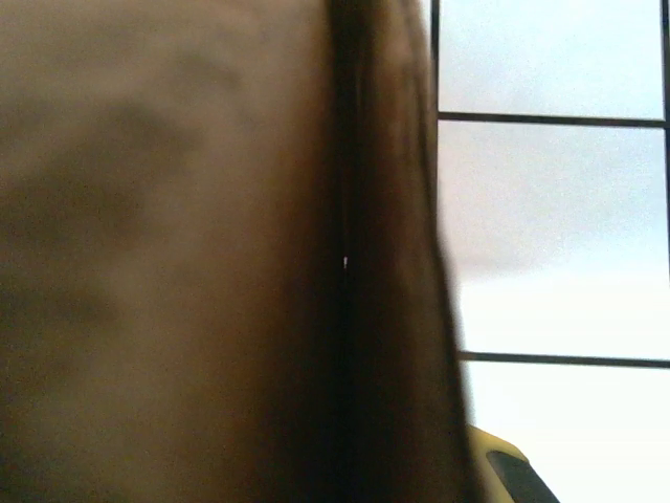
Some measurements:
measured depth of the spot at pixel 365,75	20cm
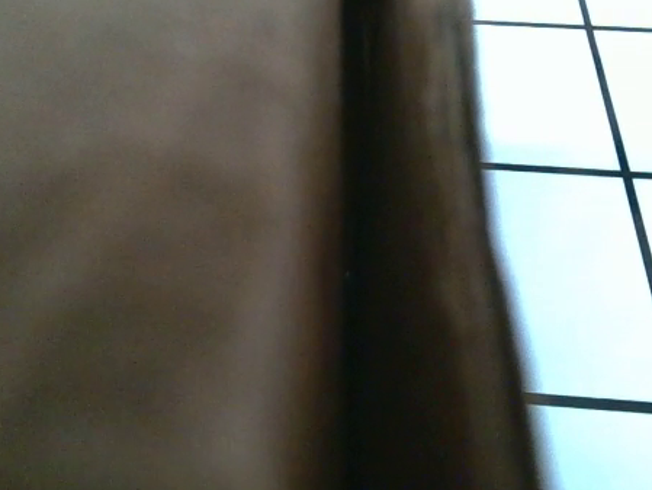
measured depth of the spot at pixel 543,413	18cm
